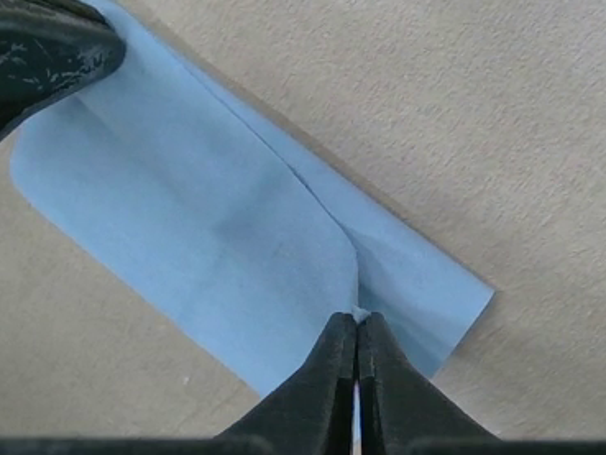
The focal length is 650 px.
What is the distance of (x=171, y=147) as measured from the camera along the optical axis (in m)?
0.18

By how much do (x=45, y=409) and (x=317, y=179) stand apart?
0.430 feet

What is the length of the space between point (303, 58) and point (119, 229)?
7.6 centimetres

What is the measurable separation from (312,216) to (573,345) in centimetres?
7.4

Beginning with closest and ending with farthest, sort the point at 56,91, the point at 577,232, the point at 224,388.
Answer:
the point at 577,232 → the point at 56,91 → the point at 224,388

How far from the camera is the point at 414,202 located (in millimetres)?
162

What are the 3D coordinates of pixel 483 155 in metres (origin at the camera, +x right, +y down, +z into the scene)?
(0.044, -0.017, 0.153)

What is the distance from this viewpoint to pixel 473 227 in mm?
157

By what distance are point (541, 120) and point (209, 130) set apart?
0.282ft

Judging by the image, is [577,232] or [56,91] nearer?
[577,232]

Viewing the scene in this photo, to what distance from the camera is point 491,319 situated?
0.526 feet

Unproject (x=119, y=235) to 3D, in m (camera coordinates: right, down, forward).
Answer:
(-0.054, 0.003, 0.198)

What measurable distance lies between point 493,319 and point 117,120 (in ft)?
0.38

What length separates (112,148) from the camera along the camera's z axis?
0.19 metres

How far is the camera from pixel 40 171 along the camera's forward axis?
203mm

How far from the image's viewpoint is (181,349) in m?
0.20

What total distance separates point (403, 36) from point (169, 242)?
88 mm

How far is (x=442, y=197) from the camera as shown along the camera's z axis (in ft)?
0.52

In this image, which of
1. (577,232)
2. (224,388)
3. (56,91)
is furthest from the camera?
(224,388)

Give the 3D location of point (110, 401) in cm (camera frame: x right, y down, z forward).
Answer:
(-6.2, 5.7, 21.4)

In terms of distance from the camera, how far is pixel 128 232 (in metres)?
0.20

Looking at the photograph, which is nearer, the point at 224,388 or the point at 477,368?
the point at 477,368
